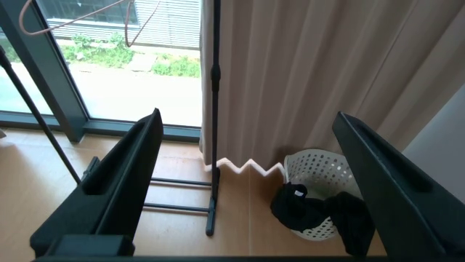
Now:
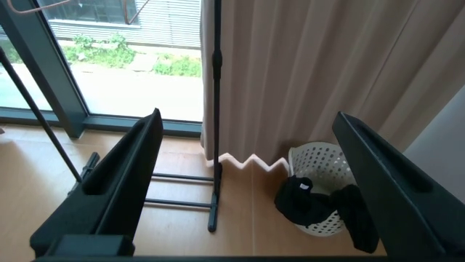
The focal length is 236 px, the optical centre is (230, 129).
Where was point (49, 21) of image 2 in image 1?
[48, 20]
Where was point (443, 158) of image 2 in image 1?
[440, 164]
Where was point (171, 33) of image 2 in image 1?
[169, 33]
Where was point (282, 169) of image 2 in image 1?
[279, 175]
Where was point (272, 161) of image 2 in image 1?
[269, 166]
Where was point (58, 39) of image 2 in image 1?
[56, 38]
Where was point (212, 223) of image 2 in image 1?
[210, 227]
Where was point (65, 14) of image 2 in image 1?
[64, 14]
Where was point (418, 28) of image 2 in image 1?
[417, 34]
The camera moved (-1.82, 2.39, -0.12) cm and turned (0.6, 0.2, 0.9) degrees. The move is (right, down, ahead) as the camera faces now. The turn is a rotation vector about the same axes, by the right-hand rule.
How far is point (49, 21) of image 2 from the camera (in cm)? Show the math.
In image 1: (48, 20)
Lens distortion: small
Corrected for the turn = (48, 20) rotated by (-0.6, -0.2, -0.9) degrees = (46, 26)
Parallax in y = 26 - 21 = 5 px, too small to triangulate
Depth by eye ≈ 122.4 cm
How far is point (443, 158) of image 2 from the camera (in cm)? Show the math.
In image 1: (440, 164)
Lens distortion: too large to triangulate
Depth by eye ≈ 102.3 cm
